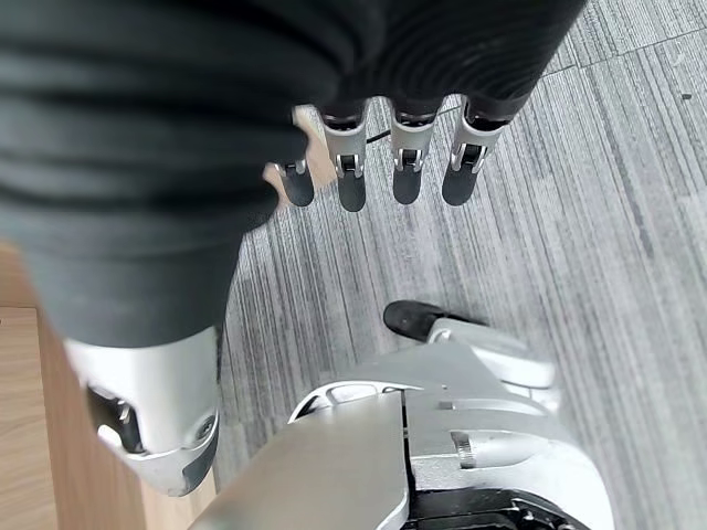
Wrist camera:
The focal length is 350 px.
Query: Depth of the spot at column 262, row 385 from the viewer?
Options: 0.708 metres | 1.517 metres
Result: 0.708 metres
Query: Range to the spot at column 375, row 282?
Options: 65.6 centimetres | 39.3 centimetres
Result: 65.6 centimetres
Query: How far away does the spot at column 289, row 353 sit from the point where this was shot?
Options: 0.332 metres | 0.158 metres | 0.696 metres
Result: 0.696 metres
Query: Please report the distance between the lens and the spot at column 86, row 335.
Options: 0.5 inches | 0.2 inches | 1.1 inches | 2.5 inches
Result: 2.5 inches
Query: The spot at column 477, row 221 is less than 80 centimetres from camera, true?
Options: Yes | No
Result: Yes
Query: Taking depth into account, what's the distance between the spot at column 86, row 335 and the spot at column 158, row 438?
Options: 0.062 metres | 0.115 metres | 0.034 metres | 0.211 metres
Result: 0.034 metres
